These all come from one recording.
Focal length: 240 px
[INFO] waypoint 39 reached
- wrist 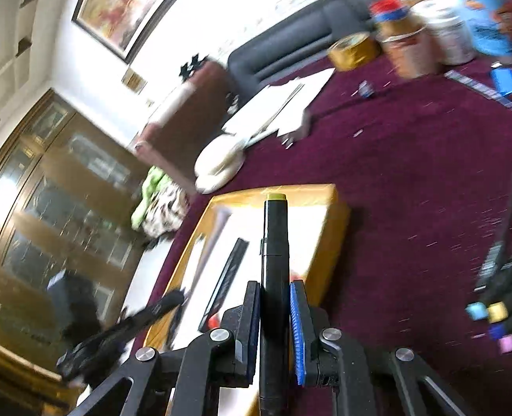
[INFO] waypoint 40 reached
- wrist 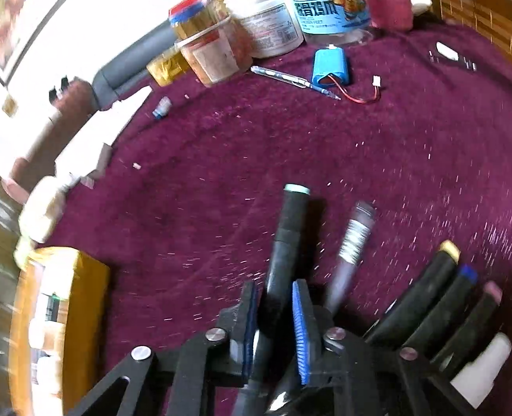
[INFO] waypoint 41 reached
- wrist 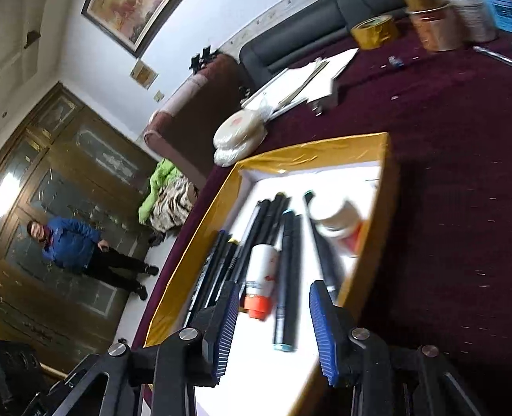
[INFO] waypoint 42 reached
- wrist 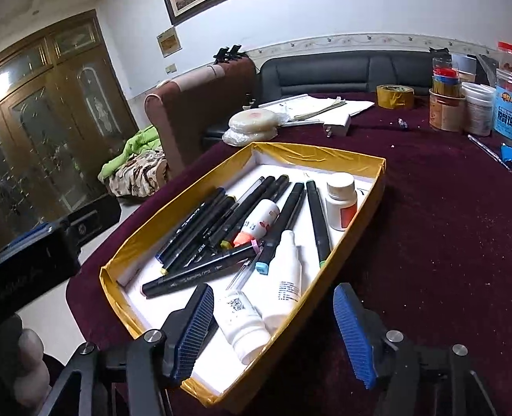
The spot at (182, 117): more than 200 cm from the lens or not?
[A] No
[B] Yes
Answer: [A] No
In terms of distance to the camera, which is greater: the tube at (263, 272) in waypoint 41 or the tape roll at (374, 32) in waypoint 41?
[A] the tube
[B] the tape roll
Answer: [B] the tape roll
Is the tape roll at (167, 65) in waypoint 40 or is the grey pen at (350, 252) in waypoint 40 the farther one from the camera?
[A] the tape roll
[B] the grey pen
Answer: [A] the tape roll
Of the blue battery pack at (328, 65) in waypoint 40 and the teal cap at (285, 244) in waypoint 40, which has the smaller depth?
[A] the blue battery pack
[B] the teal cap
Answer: [B] the teal cap
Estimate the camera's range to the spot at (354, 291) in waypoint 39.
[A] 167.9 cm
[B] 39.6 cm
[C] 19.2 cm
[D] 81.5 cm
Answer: [C] 19.2 cm
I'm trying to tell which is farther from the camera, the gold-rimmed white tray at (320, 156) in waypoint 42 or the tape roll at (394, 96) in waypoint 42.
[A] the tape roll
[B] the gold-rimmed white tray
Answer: [A] the tape roll
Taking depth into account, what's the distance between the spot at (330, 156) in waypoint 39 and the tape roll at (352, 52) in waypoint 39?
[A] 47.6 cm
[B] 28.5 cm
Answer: [B] 28.5 cm
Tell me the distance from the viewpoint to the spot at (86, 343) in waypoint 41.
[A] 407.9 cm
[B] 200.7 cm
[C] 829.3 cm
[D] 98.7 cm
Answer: [B] 200.7 cm
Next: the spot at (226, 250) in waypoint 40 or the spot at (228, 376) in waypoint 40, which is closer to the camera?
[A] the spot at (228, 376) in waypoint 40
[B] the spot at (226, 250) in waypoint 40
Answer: [A] the spot at (228, 376) in waypoint 40
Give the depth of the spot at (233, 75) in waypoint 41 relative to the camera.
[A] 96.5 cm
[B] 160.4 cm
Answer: [B] 160.4 cm
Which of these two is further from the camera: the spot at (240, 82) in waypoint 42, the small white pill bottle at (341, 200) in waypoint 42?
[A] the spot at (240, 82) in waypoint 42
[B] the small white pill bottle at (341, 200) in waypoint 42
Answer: [A] the spot at (240, 82) in waypoint 42
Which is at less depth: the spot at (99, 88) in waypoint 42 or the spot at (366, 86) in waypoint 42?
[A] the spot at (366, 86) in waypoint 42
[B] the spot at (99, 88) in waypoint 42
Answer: [A] the spot at (366, 86) in waypoint 42
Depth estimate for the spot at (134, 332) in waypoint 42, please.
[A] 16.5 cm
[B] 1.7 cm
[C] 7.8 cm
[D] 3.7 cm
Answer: [A] 16.5 cm
